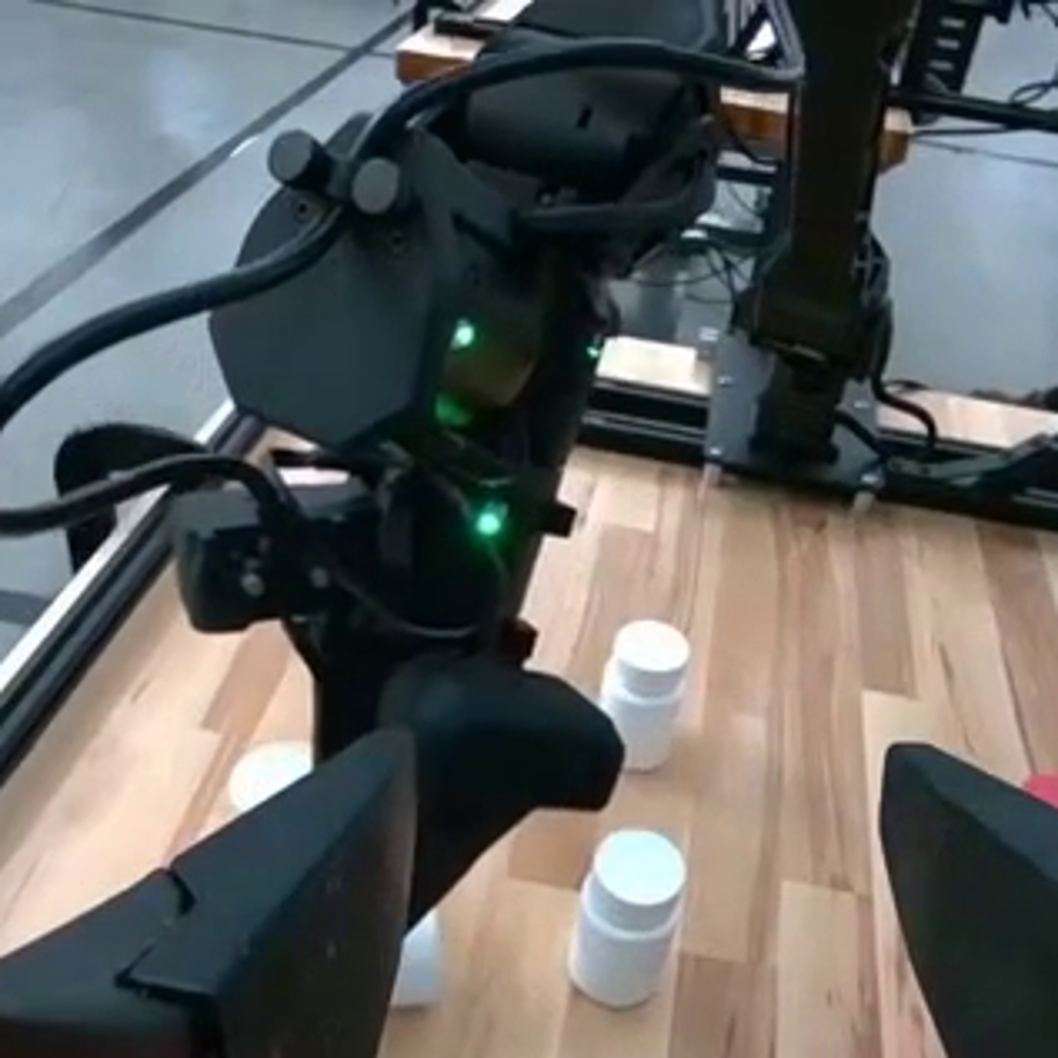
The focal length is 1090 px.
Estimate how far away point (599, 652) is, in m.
0.616
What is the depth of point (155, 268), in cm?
282.9
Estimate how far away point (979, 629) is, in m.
0.672
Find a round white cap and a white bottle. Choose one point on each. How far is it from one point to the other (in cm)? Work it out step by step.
Round white cap: at (639, 866), depth ~ 41.8 cm
White bottle: at (645, 669), depth ~ 50.8 cm
Gap across the image ~ 7.2 cm
Depth gap = 50.8 - 41.8 = 9.0 cm
Distance = sqrt(gap across the image**2 + depth gap**2) = sqrt(7.2**2 + 9.0**2) = 11.5 cm
